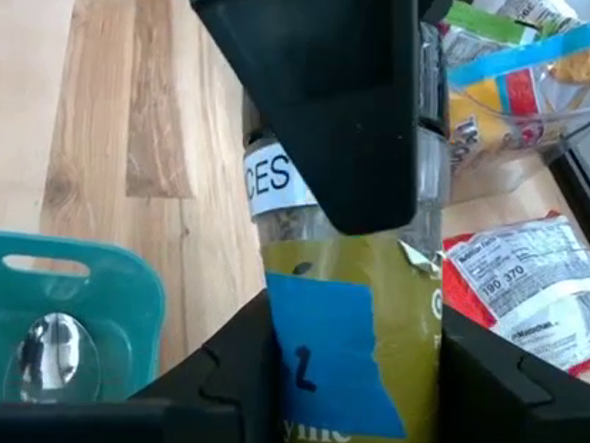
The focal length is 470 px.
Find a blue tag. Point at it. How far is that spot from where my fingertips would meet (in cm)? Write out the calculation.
Where the fingertips would meet: at (350, 311), depth ~ 10.9 cm
Blue tag: at (336, 396), depth ~ 7.5 cm
Forward = object depth - fingertip depth = 7.5 - 10.9 = -3.4 cm
Right of the fingertips ~ -0.5 cm
Down from the fingertips ~ 0.8 cm
Distance = sqrt(forward**2 + right**2 + down**2) = sqrt((-3.4)**2 + (-0.5)**2 + 0.8**2) = 3.5 cm
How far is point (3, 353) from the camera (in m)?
0.210
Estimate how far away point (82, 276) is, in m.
0.209
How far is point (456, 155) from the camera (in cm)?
30.3
